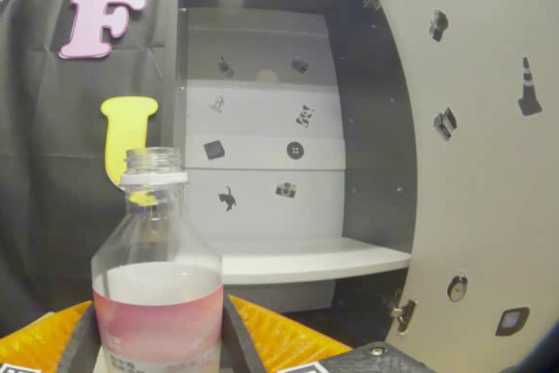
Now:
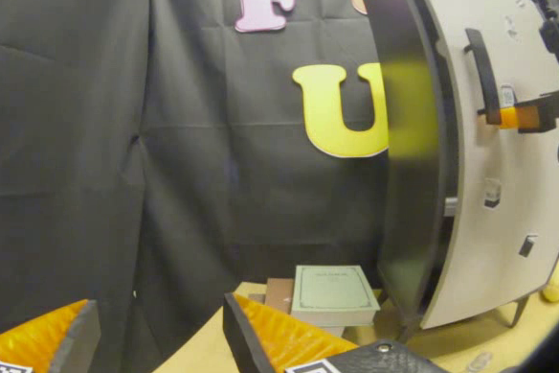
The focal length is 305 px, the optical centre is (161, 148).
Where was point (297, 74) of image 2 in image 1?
[106, 105]
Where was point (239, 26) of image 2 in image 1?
[63, 52]
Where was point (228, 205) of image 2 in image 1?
[25, 235]
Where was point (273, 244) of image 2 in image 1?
[69, 277]
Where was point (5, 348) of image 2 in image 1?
on the gripper
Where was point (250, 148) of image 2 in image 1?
[46, 178]
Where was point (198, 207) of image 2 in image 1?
out of view
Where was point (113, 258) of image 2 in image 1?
out of view
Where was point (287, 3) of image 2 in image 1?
[118, 29]
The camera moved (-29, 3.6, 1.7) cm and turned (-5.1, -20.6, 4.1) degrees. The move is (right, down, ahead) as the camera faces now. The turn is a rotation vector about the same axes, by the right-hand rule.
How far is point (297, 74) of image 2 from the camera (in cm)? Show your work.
Same point in image 1: (106, 105)
Lens distortion: too large to triangulate
Depth by eye ≈ 88.7 cm
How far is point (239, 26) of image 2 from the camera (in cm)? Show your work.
Same point in image 1: (63, 52)
Lens distortion: too large to triangulate
Depth by eye ≈ 98.9 cm
